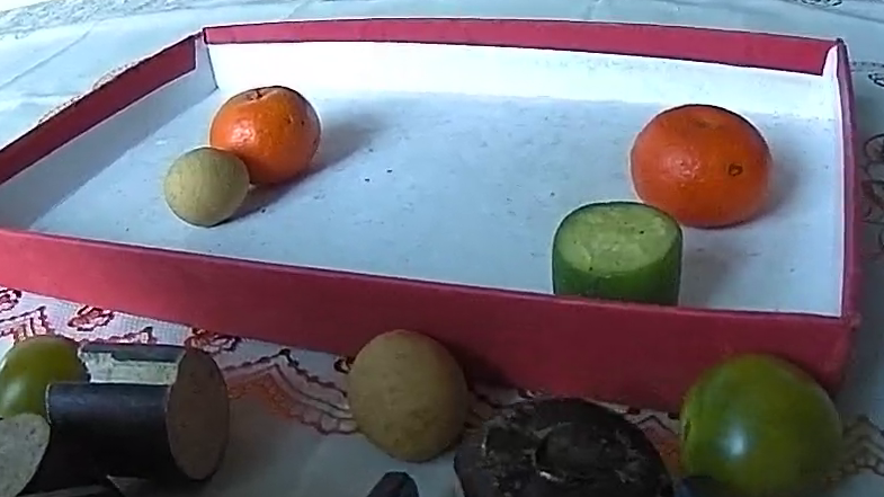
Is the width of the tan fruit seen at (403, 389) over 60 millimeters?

no

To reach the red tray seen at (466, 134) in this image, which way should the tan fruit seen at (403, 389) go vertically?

up

